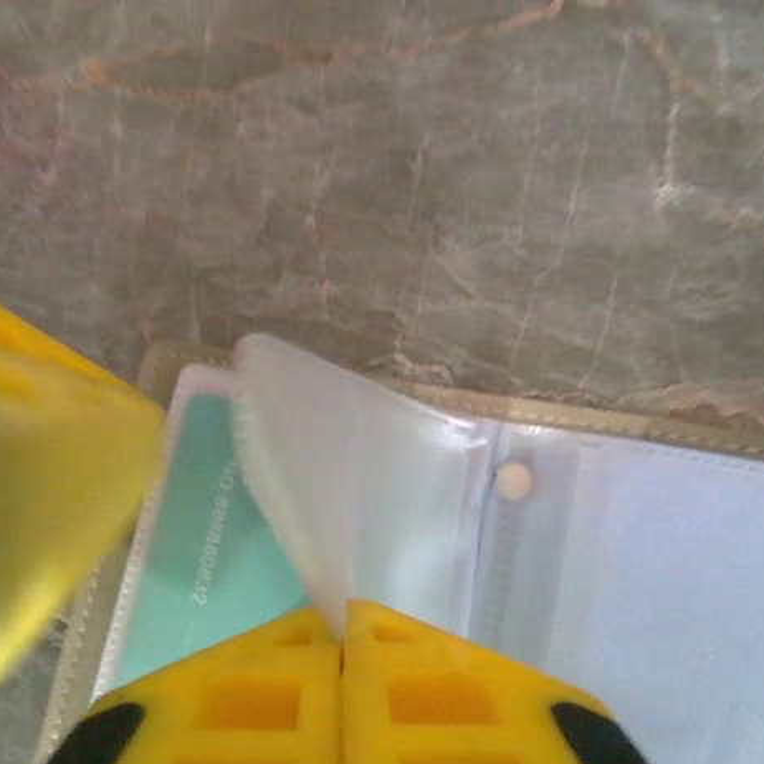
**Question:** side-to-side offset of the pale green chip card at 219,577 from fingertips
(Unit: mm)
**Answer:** Left by 26 mm

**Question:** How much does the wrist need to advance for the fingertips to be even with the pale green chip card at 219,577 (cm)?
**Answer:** 3.3 cm

